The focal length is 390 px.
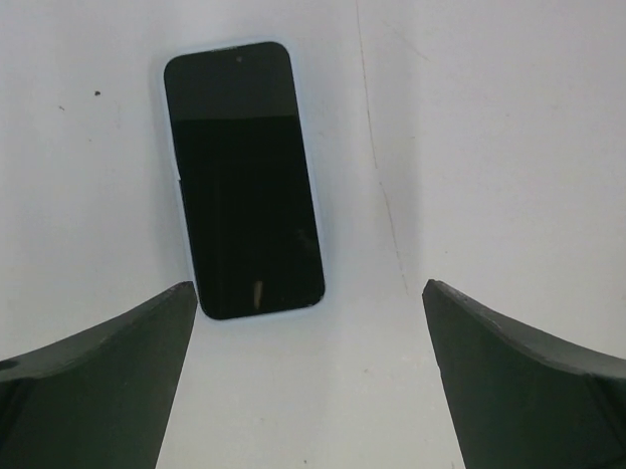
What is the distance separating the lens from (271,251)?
212mm

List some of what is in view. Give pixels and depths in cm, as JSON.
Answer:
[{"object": "pale blue case", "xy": [245, 178], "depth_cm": 21.1}]

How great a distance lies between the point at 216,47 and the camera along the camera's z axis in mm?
218

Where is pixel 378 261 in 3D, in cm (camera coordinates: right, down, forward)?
(3.7, 1.5, 22.4)

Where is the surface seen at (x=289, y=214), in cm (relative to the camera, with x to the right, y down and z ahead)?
(-1.2, -1.1, 21.2)

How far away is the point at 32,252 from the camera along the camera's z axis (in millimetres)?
219

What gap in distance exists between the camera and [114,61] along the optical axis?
0.22 metres

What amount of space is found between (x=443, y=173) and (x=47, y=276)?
0.23 metres

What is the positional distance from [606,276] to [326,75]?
20.1 cm

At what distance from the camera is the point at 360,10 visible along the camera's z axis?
0.22m

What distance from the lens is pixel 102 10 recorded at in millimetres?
216

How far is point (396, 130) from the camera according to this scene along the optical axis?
0.729 feet

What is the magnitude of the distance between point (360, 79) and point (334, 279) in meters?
0.11

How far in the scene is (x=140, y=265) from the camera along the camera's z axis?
0.22 m

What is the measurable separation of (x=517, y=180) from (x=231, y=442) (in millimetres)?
224
